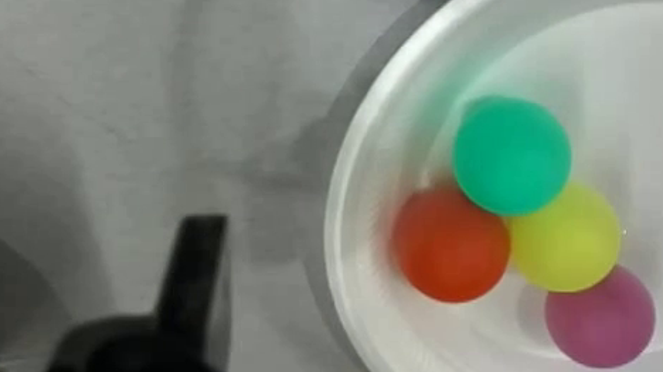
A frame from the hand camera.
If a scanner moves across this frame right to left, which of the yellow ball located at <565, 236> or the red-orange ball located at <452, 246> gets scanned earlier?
The yellow ball.
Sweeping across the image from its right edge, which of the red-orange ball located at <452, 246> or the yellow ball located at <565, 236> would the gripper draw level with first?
The yellow ball.
